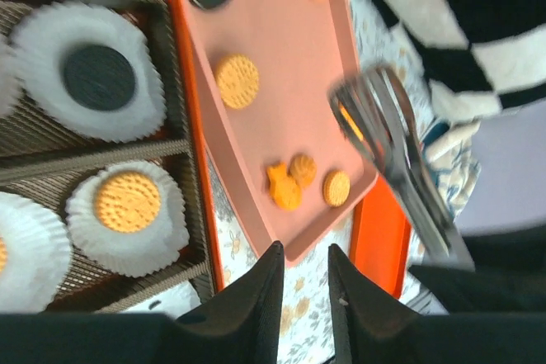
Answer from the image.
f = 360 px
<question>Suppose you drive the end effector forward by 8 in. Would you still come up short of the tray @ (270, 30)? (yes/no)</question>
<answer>yes</answer>
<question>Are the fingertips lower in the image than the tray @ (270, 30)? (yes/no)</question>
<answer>yes</answer>
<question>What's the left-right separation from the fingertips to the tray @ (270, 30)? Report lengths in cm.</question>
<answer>4.1 cm left</answer>
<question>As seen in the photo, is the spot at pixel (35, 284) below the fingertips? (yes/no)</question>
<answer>yes</answer>
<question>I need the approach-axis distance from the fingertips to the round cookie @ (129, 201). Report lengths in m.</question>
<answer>0.093 m</answer>
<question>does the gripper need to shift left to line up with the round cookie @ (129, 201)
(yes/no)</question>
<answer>yes</answer>
